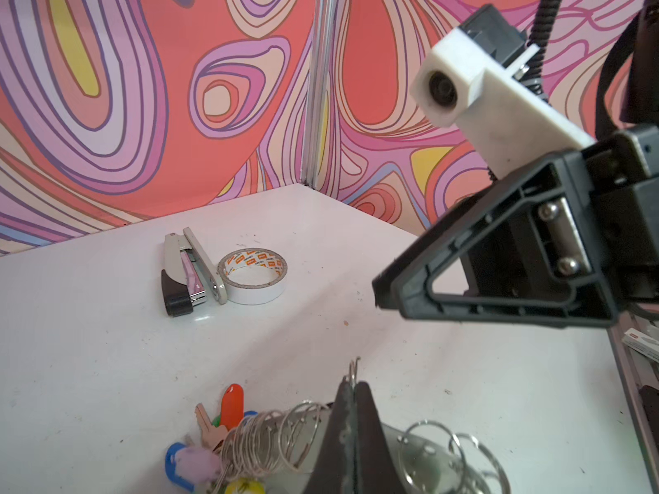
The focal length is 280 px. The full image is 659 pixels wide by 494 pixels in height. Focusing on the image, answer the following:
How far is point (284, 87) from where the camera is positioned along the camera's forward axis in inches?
25.78

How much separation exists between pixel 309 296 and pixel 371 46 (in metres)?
0.541

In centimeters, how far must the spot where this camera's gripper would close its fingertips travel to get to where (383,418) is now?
20.1

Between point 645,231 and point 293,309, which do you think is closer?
point 645,231

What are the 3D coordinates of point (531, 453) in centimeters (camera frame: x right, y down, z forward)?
(19.1, 18.3, 24.8)

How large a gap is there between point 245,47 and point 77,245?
43.2cm

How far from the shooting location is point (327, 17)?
0.636 m

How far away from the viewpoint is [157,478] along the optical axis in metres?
0.212

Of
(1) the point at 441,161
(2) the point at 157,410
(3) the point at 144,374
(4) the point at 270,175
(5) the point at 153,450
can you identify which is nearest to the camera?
(5) the point at 153,450

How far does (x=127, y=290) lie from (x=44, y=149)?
8.94 inches

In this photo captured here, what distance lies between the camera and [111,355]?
0.288 m

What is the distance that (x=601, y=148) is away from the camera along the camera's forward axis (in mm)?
99

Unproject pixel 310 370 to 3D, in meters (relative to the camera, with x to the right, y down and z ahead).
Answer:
(-0.018, 0.121, 0.297)

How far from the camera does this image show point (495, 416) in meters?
0.274

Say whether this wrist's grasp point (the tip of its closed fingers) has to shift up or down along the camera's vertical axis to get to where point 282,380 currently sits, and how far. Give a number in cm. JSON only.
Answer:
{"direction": "down", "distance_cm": 7.5}

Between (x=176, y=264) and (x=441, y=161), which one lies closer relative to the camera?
(x=176, y=264)

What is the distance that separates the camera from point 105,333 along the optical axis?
0.308 meters

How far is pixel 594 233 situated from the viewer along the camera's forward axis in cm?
10.0

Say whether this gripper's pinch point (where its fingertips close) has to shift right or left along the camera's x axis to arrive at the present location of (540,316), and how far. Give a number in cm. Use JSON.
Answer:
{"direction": "right", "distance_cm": 7.6}

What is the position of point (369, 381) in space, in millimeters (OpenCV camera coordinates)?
(43, 133, 292)

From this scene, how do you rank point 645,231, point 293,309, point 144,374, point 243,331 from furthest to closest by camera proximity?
point 293,309 > point 243,331 > point 144,374 > point 645,231

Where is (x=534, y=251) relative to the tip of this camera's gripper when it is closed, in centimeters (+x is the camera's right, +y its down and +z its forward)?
(7.7, -4.8, 1.3)

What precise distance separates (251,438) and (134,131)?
0.484 m

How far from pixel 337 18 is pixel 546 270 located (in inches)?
28.99

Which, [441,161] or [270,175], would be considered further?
[270,175]

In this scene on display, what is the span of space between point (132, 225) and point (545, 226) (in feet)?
1.824

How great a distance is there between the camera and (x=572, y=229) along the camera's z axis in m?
0.098
